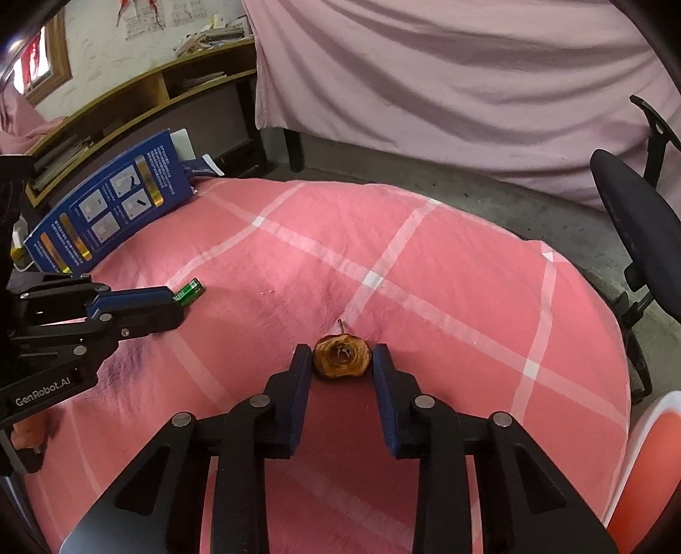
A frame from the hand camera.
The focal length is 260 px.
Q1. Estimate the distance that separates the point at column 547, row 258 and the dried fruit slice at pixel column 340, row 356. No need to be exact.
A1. 16 cm

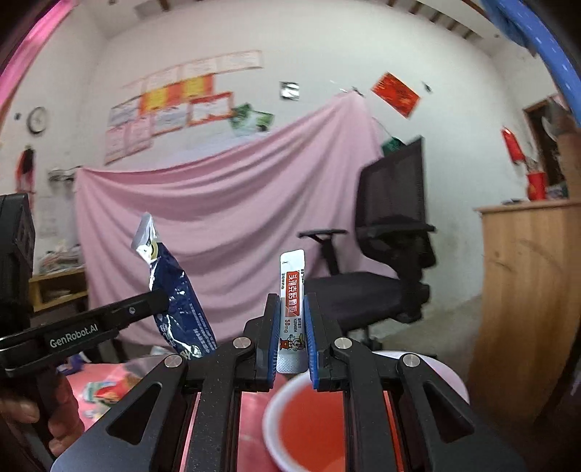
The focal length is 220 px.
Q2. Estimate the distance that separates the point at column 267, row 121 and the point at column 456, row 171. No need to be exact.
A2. 136 cm

